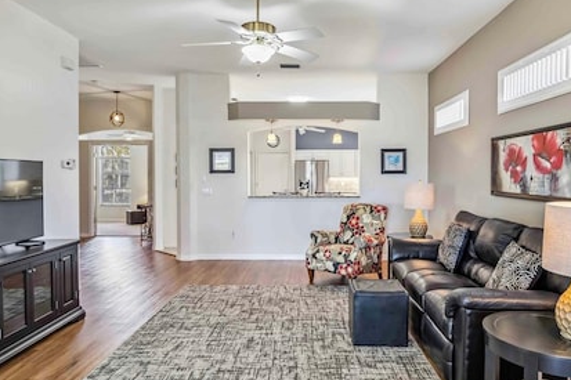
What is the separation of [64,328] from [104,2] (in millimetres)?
2934

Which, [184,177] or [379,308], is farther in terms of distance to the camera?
[184,177]

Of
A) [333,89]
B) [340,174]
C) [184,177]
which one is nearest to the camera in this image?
[184,177]

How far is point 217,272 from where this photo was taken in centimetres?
613

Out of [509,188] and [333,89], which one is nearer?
[509,188]

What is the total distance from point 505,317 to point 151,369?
233cm

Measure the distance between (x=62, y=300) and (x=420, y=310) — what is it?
312 centimetres

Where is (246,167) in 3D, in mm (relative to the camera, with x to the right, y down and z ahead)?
(-602, -355, 6986)

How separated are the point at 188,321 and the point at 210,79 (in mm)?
4096

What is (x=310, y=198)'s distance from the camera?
7.03m

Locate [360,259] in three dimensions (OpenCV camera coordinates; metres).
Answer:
(0.93, 0.85, 5.27)

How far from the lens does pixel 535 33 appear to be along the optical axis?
3461mm

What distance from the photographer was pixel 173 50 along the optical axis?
5540 mm

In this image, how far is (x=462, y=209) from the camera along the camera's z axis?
5.22 meters

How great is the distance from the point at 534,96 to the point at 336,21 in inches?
78.8

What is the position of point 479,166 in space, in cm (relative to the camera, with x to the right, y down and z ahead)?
(217, -26, 473)

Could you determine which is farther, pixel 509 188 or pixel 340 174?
pixel 340 174

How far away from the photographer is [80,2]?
3.97 metres

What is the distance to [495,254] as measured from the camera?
3502 mm

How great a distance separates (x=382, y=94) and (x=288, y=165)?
185 inches

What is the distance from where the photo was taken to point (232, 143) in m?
6.95

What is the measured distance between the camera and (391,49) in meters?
5.28

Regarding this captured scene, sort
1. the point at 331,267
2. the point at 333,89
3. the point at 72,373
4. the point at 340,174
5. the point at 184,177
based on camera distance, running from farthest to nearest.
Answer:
1. the point at 340,174
2. the point at 333,89
3. the point at 184,177
4. the point at 331,267
5. the point at 72,373
